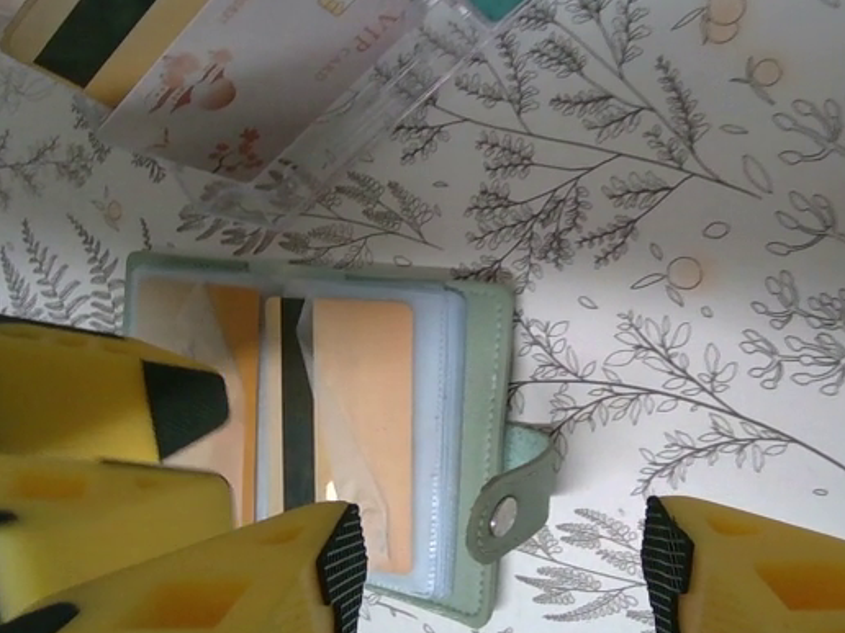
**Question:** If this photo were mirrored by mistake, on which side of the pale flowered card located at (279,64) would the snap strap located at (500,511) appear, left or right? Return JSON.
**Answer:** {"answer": "left"}

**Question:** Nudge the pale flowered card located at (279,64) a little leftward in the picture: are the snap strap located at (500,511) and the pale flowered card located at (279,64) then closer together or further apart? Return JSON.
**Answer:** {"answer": "further apart"}

